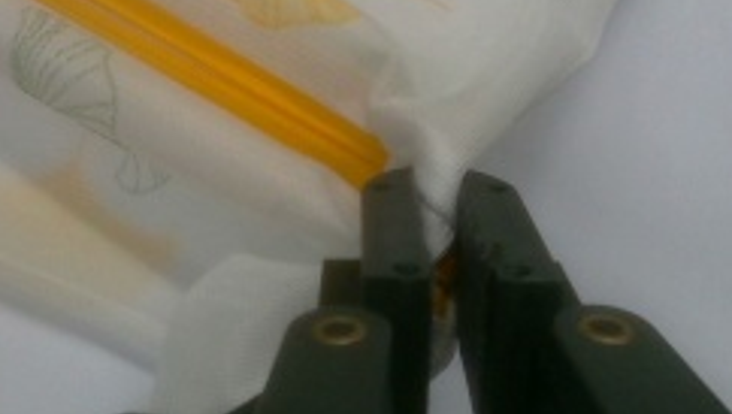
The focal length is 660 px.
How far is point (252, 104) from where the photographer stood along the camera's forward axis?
5.89 inches

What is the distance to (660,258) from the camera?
164mm

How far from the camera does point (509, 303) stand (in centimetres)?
7.6

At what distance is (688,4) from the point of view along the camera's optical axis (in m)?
0.204

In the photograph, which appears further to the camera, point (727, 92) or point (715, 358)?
point (727, 92)

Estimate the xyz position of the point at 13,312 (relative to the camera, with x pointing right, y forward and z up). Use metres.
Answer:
(-0.074, 0.139, -0.022)

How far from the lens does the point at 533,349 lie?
0.251ft

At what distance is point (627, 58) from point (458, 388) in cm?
11.3

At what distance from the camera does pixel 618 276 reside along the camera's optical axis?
0.525ft

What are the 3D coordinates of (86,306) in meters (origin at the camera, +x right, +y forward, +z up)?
(-0.059, 0.140, -0.021)

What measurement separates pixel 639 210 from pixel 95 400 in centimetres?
13.5

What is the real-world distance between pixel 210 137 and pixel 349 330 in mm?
96

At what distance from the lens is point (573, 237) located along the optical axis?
0.162 m

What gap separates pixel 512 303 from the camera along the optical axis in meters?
0.076

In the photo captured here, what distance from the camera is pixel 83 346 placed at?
0.454 ft

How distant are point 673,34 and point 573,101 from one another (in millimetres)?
46

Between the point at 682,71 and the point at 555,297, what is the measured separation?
14.5cm

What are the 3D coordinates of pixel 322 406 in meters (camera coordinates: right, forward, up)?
(-0.004, 0.061, -0.018)
